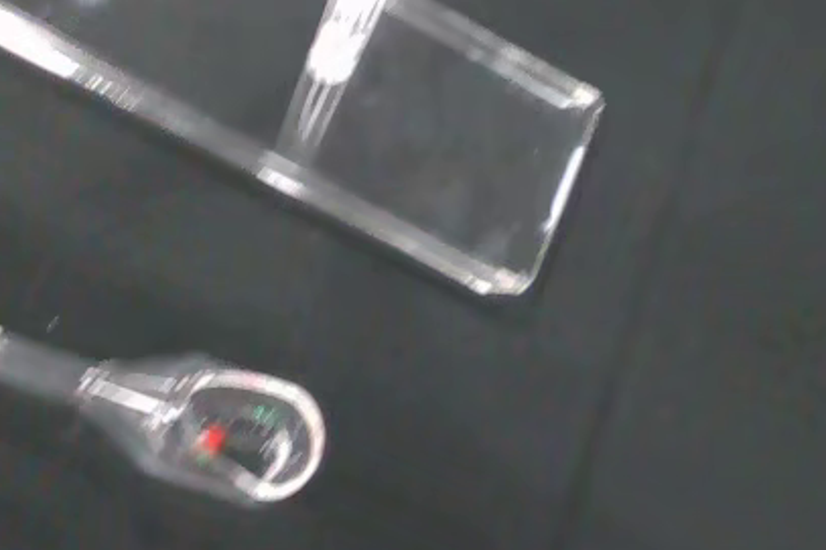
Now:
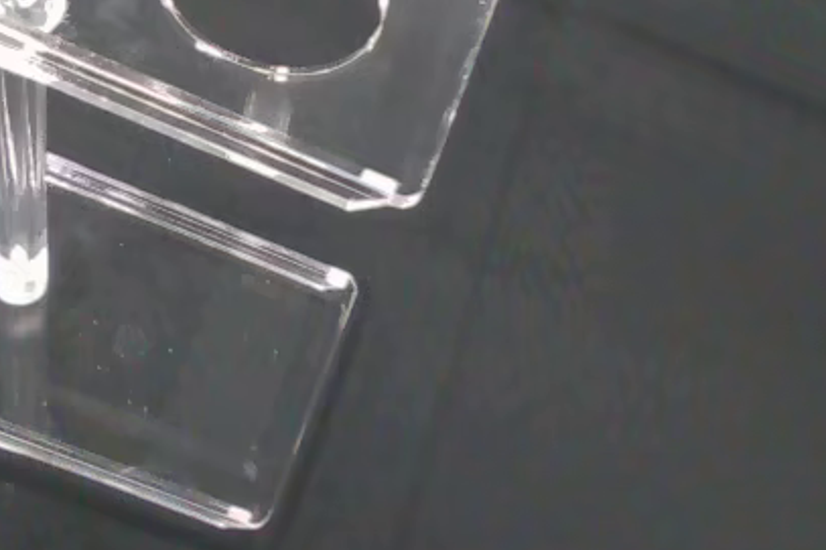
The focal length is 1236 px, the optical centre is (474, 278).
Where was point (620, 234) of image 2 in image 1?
[825, 91]
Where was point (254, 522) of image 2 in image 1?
[515, 289]
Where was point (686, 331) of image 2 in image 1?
out of view
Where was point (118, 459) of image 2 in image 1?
[405, 225]
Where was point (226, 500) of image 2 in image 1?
[492, 269]
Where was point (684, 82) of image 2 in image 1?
out of view
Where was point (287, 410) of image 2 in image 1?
[542, 203]
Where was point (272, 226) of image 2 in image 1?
[529, 46]
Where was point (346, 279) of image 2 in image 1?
[592, 97]
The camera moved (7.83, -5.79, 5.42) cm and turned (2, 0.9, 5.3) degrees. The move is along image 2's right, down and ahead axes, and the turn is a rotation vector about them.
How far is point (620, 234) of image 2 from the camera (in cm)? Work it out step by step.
Match in image 1: (825, 91)
Lens distortion: small
With the camera's turn undone = (825, 91) rotated by (-2, -0.9, -5.3) degrees = (786, 105)
Disparity in x = 786 - 620 = 166 px
Pixels from centre = 786 - 474 = 312 px
Depth = (focal length * move right - pixels from centre * move ahead) / disparity = (1236 * 7.83 - 312 * 5.42) / 166 = (9677.88 - 1691.04) / 166 = 7986.84 / 166 = 48.1 cm
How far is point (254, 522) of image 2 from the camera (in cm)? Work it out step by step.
Match in image 1: (515, 289)
Lens distortion: small
With the camera's turn undone = (515, 289) rotated by (-2, -0.9, -5.3) degrees = (498, 329)
Disparity in x = 498 - 254 = 244 px
Pixels from centre = 498 - 474 = 24 px
Depth = (focal length * move right - pixels from centre * move ahead) / disparity = (1236 * 7.83 - 24 * 5.42) / 244 = (9677.88 - 130.08) / 244 = 9547.8 / 244 = 39.1 cm
